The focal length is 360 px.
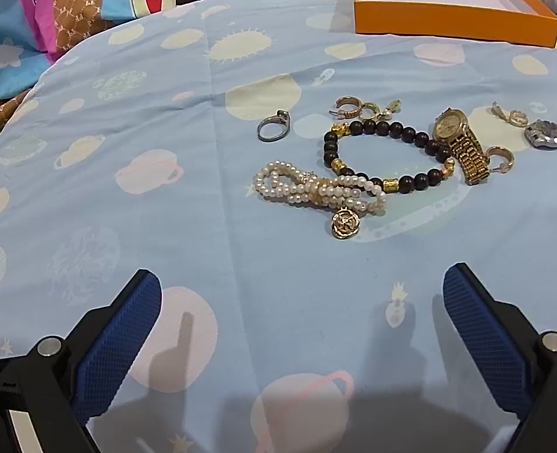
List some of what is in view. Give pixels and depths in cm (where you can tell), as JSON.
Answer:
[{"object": "pearl bracelet", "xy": [319, 190]}, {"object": "silver ring", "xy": [273, 126]}, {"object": "black bead bracelet", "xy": [386, 152]}, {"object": "gold watch", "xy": [460, 143], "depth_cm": 17.6}]

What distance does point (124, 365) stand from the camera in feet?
0.296

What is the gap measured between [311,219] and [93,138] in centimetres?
19.0

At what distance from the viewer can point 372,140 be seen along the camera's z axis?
199 millimetres

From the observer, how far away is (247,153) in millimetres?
209

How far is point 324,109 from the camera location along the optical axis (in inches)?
8.80

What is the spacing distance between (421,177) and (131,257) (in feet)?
0.503

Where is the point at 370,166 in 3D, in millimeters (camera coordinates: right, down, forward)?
(49, -31, 186)

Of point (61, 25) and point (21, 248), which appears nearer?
point (21, 248)

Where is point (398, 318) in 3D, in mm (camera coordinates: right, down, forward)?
(47, 38, 135)

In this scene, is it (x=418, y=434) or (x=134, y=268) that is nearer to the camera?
(x=418, y=434)

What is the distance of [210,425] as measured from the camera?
12.1cm

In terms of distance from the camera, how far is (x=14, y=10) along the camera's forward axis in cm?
42.9

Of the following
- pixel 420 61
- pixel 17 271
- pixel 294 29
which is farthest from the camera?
pixel 294 29

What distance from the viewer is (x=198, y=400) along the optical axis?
0.128m

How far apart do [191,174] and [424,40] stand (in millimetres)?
231

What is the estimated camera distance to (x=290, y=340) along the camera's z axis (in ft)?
0.453

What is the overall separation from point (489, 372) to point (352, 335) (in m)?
0.062
